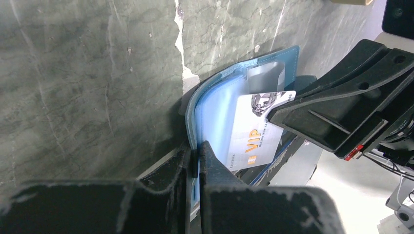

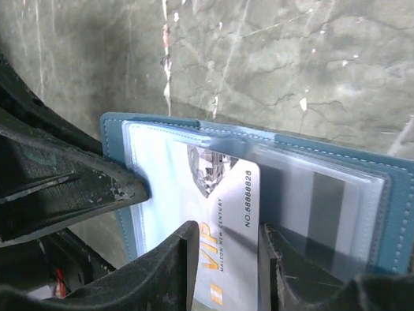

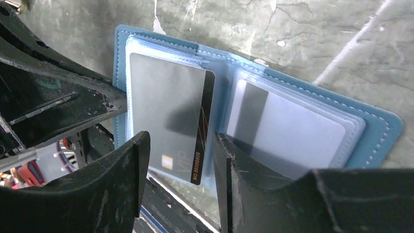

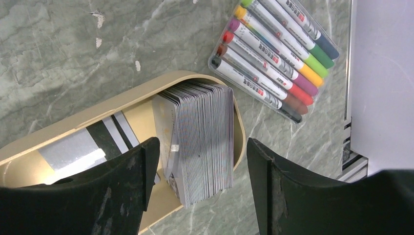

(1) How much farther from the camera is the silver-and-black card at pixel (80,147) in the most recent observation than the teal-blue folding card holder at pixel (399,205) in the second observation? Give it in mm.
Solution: 57
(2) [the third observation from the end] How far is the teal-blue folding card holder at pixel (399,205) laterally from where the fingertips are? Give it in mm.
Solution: 57 to the right
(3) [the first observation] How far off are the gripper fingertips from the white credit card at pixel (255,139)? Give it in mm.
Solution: 67
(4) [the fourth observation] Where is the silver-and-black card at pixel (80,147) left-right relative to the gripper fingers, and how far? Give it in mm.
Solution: 99 to the left
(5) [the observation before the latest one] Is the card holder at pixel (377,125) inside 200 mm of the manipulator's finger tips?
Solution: yes
